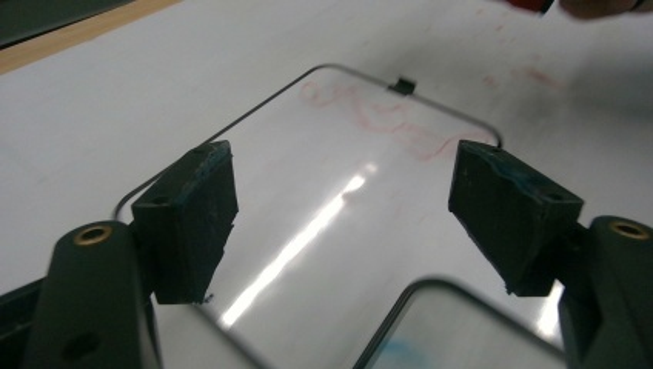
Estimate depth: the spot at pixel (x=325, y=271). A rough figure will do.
About 166 mm

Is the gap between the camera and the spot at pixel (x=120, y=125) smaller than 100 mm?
No

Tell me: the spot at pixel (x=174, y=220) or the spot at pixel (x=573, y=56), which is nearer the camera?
The spot at pixel (x=174, y=220)

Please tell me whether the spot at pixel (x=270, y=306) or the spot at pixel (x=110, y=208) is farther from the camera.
The spot at pixel (x=110, y=208)

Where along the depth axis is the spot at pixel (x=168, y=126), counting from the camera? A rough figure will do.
About 243 mm

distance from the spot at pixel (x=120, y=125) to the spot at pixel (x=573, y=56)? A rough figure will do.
About 393 mm

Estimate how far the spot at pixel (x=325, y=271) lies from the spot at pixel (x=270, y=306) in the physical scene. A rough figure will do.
About 31 mm

